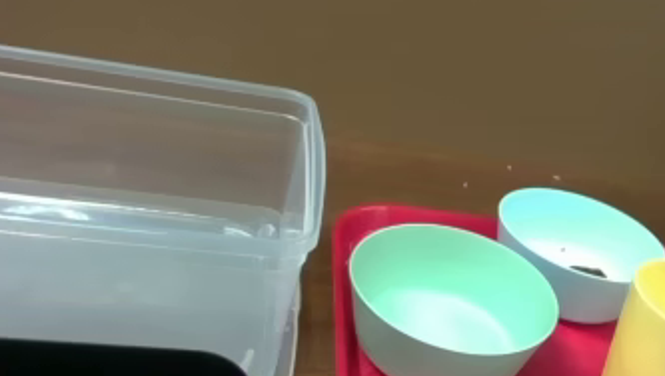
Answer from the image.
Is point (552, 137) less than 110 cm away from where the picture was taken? Yes.
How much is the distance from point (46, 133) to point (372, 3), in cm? 29.1 cm.
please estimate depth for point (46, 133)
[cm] 43.0 cm.
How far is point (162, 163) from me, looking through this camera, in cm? 44.6 cm.
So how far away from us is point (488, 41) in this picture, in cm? 60.0 cm.
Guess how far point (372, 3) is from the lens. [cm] 57.6 cm.
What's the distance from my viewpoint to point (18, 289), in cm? 28.6 cm.
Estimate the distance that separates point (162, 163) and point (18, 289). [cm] 17.2 cm.
